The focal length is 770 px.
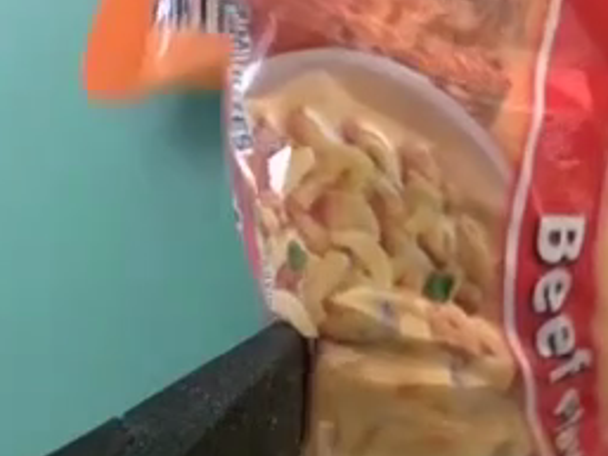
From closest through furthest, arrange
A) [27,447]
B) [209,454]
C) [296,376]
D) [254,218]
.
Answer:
1. [209,454]
2. [296,376]
3. [254,218]
4. [27,447]

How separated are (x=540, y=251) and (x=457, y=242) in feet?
0.041

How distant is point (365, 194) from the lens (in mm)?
113

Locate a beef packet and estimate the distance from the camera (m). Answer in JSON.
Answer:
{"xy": [547, 213], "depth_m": 0.109}

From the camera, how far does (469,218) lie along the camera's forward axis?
0.365 feet

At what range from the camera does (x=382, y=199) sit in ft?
0.371

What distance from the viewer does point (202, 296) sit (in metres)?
0.166

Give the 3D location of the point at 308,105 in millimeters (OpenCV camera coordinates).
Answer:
(1, -19, 117)

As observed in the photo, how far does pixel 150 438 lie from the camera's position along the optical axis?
0.073 metres

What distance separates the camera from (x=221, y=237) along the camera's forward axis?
0.550 ft

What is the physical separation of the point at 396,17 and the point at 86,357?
10.0 cm

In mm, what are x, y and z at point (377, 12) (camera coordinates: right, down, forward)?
(11, -32, 114)

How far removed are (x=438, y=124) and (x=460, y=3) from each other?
1.9 centimetres

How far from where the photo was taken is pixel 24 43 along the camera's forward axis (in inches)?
7.28

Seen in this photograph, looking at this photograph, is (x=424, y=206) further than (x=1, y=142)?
No

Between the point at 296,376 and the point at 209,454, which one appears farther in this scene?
the point at 296,376

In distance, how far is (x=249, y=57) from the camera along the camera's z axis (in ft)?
0.399

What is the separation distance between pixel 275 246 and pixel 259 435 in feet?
0.119
